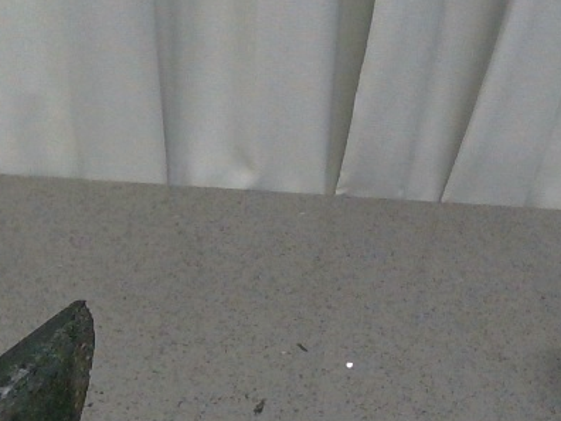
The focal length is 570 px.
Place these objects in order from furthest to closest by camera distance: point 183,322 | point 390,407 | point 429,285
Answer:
point 429,285, point 183,322, point 390,407

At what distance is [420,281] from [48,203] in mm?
403

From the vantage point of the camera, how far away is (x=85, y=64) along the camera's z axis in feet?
1.933

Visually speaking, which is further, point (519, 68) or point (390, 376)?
point (519, 68)

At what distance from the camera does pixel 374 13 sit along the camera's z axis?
1.798ft

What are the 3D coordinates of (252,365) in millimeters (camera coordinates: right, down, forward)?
(-22, 122, 445)

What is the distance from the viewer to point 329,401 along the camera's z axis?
16.53 inches

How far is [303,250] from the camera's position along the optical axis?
0.579 meters

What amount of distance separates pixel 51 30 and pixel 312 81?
272mm

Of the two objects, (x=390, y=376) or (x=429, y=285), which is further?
(x=429, y=285)

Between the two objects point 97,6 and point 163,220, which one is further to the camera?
point 163,220

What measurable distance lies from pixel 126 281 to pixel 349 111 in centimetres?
30.0

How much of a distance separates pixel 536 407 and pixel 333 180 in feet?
1.092

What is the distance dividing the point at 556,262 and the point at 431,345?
20.8 centimetres

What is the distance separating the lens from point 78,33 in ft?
1.875

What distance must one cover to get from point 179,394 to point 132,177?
0.321m

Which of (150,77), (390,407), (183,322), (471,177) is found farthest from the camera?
(471,177)

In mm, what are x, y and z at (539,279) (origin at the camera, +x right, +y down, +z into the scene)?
(259, 69, 566)

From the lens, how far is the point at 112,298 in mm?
497

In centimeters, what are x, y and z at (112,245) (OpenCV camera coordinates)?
(-16.7, 3.5, 56.1)

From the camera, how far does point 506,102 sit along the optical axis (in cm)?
60.1

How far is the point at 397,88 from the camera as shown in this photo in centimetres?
59.6

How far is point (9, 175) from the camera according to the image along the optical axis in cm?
66.2
